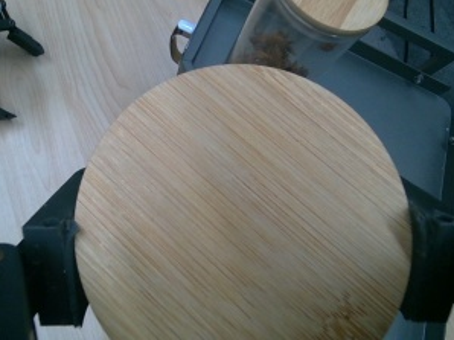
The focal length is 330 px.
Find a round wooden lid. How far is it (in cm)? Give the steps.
Pixel: (242, 238)
Endpoints: (78, 203), (405, 201)
Span in pixels = √((405 − 78)² + (203 − 201)²) = 327 px
Physical span ≈ 7.1 cm
Depth = focal length × physical span / span in pixels = 330 × 7.1 / 327 = 7.2 cm
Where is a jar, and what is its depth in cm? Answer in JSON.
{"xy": [314, 11], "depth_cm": 16.8}
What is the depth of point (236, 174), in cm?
7.1
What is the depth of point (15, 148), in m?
0.394
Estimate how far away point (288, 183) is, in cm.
7.1
